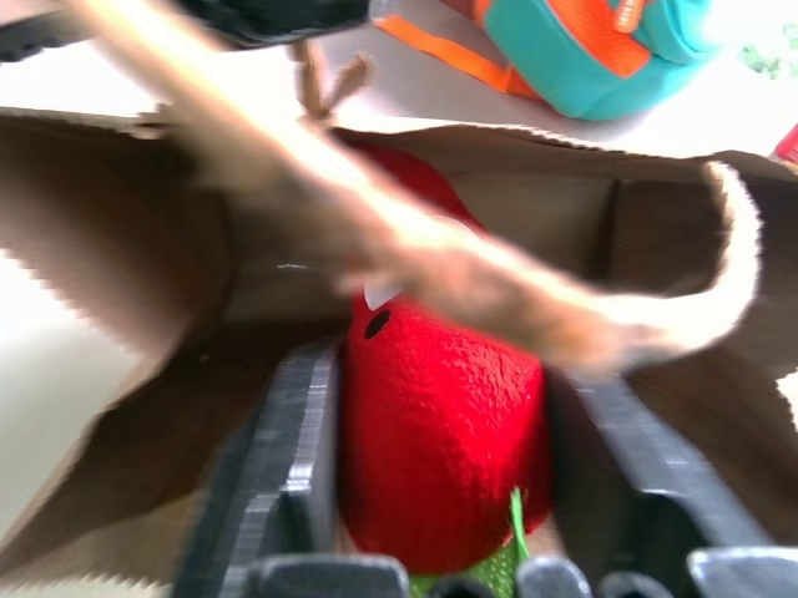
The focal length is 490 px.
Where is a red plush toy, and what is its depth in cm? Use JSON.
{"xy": [444, 430], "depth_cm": 6.7}
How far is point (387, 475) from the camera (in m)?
0.07
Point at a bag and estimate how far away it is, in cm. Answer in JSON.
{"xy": [602, 59], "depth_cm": 33.3}
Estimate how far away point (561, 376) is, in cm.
7.4
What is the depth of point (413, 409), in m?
0.07
